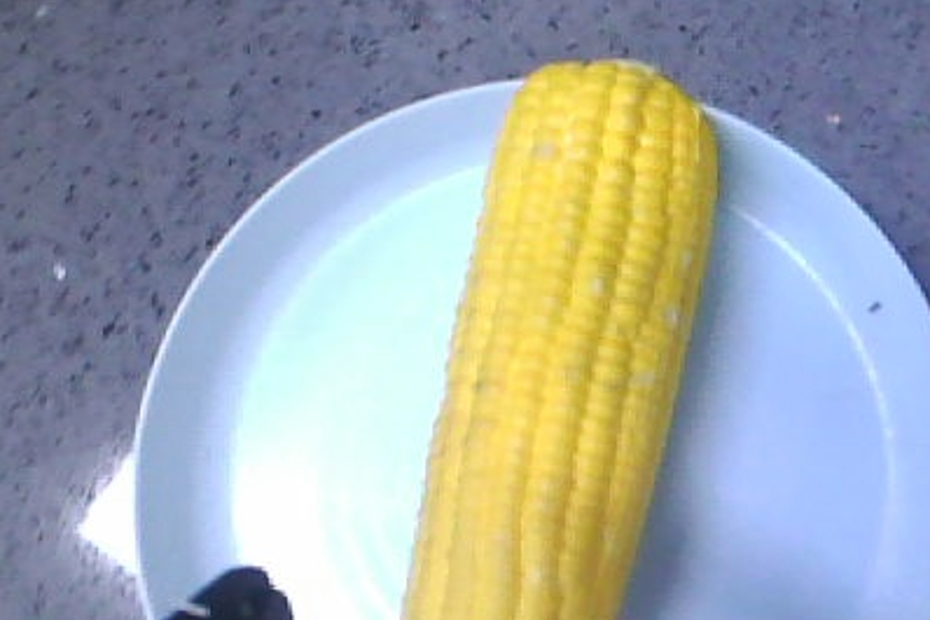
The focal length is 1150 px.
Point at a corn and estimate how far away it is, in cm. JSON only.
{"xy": [599, 200], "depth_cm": 23.3}
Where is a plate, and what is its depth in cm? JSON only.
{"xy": [786, 616], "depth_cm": 26.1}
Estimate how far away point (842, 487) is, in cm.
26.4
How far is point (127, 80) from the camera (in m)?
0.298
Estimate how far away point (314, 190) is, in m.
0.271
